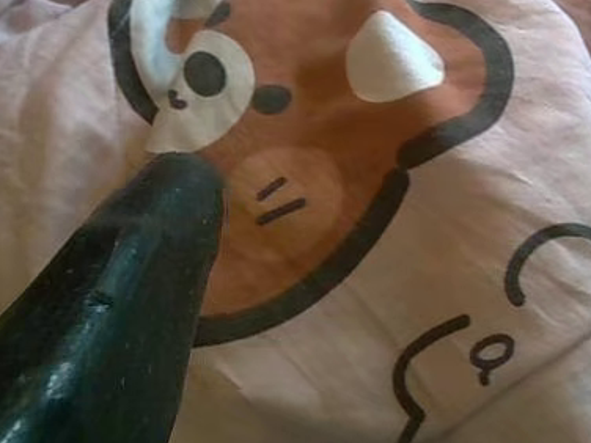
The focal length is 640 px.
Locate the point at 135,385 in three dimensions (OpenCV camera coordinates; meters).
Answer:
(-0.017, 0.018, 0.073)

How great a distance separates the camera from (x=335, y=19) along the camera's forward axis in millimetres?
255

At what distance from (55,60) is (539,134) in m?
0.21

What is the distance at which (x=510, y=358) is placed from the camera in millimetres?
194

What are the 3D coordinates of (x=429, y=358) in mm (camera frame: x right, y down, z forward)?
(44, 45, 207)

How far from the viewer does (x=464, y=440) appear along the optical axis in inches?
8.08

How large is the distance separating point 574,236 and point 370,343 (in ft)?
0.25

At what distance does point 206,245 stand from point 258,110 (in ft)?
0.52

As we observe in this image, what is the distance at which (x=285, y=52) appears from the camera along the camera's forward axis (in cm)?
25.7

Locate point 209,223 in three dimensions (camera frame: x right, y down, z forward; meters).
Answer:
(-0.013, 0.000, 0.098)

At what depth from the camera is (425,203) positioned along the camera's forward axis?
8.32 inches

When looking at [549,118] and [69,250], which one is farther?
[549,118]

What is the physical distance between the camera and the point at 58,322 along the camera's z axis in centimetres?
6.6

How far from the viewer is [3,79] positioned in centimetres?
29.2

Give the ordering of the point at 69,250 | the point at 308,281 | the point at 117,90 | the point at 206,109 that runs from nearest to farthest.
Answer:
the point at 69,250
the point at 308,281
the point at 206,109
the point at 117,90

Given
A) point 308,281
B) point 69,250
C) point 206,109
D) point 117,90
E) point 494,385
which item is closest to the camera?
point 69,250

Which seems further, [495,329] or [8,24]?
[8,24]

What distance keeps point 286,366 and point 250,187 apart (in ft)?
0.21

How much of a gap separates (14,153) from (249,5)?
117 millimetres

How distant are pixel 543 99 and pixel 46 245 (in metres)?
0.20

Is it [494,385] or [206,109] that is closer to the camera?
[494,385]

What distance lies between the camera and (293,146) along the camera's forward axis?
23.8 cm

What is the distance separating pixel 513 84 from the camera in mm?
220
